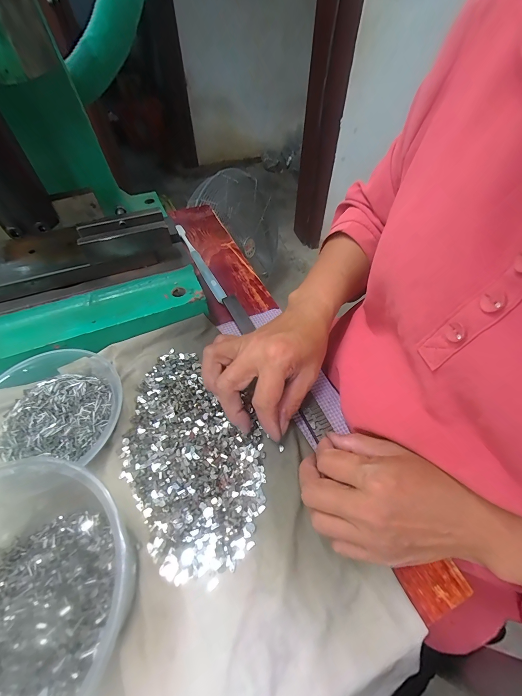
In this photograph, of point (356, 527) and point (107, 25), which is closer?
point (356, 527)

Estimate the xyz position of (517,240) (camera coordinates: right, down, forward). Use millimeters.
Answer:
(131, -55, 148)

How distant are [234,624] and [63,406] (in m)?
0.217

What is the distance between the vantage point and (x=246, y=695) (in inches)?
6.84

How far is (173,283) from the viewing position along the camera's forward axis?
1.063 feet

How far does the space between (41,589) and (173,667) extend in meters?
0.098

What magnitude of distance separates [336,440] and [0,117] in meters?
0.354

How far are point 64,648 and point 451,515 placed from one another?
24.7 centimetres

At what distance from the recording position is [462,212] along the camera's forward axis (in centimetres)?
17.1

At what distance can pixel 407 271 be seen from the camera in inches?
8.13

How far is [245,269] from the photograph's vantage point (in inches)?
16.95

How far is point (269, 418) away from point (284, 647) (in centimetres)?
14.4

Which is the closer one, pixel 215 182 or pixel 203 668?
pixel 203 668

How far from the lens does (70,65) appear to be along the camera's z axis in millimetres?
352

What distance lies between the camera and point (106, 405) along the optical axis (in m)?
0.258

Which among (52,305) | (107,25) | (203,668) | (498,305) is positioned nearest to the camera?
(498,305)

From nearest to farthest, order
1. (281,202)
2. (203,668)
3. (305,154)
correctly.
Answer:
(203,668) < (305,154) < (281,202)

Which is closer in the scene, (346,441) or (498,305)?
(498,305)

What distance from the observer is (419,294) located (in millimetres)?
195

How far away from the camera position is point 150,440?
0.826ft

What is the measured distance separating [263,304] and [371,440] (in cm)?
22.3

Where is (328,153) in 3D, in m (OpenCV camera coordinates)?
(0.320, -0.923, 1.373)

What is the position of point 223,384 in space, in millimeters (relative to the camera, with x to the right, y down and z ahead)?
(-30, 29, 232)
